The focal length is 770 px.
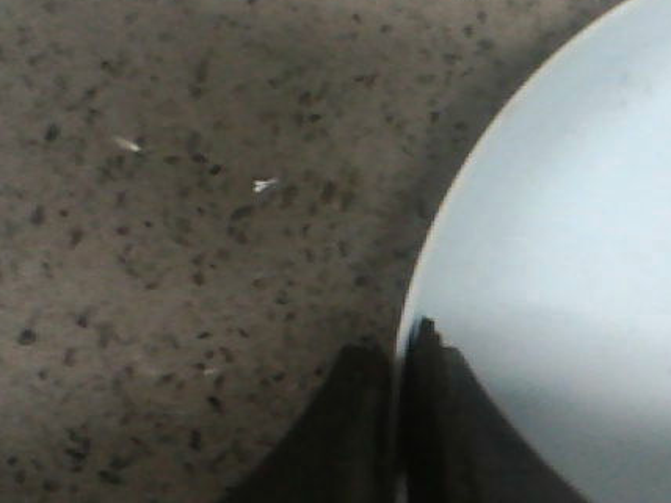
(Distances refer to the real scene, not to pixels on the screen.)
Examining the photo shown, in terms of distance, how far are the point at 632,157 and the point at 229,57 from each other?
0.258 ft

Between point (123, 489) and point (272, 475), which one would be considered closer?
point (272, 475)

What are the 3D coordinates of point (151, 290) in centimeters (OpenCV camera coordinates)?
(-3.1, 0.7, 13.5)

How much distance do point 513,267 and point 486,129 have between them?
2.6cm

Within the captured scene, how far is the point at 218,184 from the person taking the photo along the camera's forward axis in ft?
0.453

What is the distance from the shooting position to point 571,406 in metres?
0.140

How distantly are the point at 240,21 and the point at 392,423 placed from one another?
77mm

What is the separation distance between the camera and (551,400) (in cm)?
14.0

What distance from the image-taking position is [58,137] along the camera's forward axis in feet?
0.453

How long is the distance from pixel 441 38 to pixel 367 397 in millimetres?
73

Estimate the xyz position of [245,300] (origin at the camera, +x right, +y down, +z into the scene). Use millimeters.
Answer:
(-16, 8, 136)

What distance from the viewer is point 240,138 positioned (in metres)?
0.139

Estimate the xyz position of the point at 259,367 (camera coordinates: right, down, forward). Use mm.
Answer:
(-13, 20, 134)

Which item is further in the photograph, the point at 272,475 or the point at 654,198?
the point at 654,198

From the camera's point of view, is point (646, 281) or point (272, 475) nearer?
point (272, 475)

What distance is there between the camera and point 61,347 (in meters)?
0.134

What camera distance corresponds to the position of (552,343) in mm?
141

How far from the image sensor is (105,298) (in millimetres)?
135

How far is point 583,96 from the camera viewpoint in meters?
0.144

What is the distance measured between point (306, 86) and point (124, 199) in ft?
0.124
